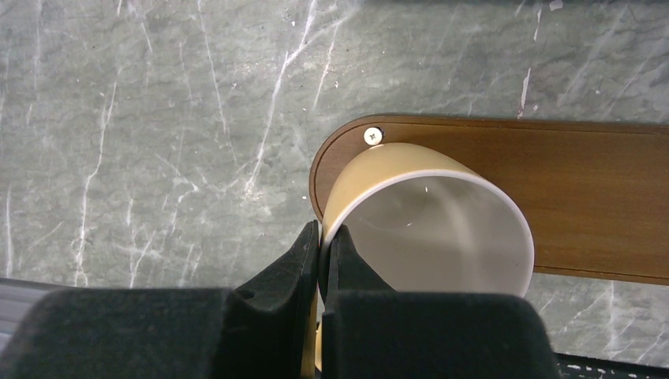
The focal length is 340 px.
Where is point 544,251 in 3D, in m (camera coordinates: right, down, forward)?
(0.136, 0.042, 0.226)

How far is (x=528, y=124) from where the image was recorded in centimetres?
20.2

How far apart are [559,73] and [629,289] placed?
17.0cm

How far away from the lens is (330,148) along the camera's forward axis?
0.228 m

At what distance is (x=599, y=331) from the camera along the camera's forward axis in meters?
0.265

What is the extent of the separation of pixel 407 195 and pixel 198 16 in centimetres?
19.3

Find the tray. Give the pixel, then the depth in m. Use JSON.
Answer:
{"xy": [599, 189], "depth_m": 0.208}

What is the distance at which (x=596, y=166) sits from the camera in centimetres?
20.4

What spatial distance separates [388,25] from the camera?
22.4cm

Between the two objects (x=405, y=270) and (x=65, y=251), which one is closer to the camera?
(x=405, y=270)

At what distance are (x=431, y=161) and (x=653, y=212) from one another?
0.565 ft

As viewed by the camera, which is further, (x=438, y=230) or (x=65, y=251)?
(x=65, y=251)

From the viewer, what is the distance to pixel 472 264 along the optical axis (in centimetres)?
16.2

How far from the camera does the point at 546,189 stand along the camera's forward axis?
0.213 meters

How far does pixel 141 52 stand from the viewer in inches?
10.13

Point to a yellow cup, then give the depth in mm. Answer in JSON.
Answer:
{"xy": [426, 229], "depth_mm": 194}

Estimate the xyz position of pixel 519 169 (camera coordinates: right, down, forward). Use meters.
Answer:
(0.111, -0.012, 0.212)

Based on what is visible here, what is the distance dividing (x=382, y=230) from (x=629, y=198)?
0.501 ft

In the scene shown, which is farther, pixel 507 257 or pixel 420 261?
pixel 420 261
